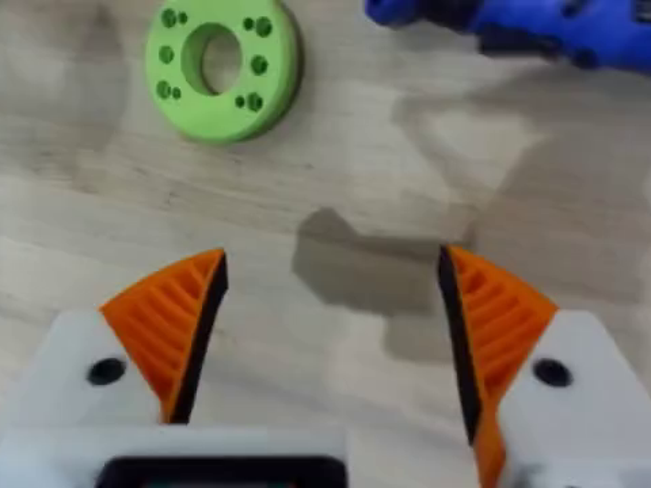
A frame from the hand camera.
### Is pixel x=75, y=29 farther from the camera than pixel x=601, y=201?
Yes.

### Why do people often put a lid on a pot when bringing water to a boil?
A lid traps heat and steam, so the water boils sooner.

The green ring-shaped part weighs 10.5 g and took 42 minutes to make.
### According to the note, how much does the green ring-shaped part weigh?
The green ring-shaped part weighs 10.5 g.

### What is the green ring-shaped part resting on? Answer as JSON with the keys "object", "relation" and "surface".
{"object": "green ring-shaped part", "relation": "on", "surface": "light wood-look surface"}

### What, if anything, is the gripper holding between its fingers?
Nothing

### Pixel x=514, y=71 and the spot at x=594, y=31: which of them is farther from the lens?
Pixel x=514, y=71.

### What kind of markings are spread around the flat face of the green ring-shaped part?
Small round holes

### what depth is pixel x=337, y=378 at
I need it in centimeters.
~30.8 cm.

